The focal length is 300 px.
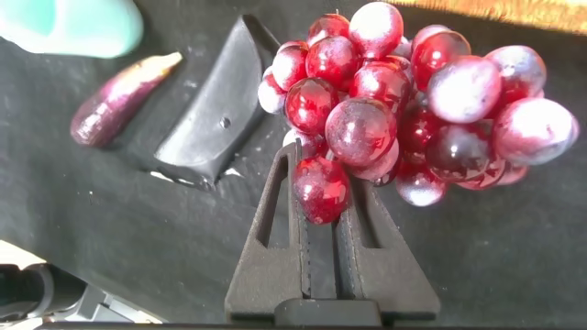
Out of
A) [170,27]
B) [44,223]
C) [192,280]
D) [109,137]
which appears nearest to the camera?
[170,27]

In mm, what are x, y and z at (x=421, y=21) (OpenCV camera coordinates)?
(106, -119, 239)

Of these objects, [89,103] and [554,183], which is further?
[89,103]

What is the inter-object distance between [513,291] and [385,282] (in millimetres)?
273

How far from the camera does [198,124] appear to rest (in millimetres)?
293

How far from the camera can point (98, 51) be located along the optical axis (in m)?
0.300

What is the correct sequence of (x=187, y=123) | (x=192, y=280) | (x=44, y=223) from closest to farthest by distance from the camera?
(x=187, y=123) < (x=192, y=280) < (x=44, y=223)

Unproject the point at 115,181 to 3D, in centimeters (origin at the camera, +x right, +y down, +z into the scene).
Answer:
(-23.5, 1.7, 39.6)

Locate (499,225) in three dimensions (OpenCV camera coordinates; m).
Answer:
(0.180, 0.050, 0.255)

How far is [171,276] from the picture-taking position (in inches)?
15.97

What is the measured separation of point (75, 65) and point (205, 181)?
0.746 feet

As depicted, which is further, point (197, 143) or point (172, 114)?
point (172, 114)

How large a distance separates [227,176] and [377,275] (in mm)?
277

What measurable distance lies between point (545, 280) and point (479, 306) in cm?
5.9

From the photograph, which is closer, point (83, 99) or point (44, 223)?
point (83, 99)

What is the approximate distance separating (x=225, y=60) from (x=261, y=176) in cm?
12.2

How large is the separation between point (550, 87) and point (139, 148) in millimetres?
412

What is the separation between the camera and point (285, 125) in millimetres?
300

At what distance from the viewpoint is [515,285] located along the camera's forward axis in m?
0.262

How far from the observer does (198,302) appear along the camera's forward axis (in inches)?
15.79

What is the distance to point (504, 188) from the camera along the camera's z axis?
9.69 inches

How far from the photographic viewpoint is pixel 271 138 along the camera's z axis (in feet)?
1.010

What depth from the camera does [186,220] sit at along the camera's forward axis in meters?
0.372
